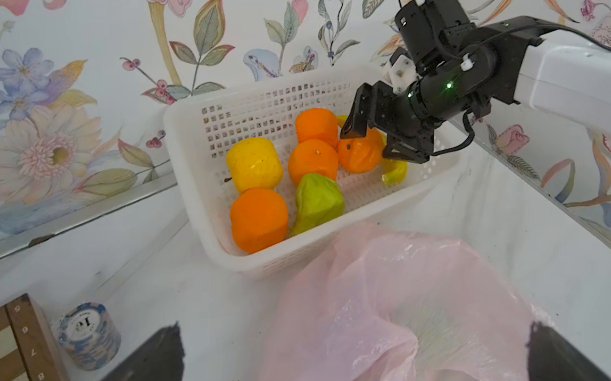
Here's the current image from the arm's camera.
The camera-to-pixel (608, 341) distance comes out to 0.417 m.
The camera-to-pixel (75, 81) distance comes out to 0.442 m.
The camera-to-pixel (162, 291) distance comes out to 0.452 m.
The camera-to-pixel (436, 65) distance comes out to 0.344 m.
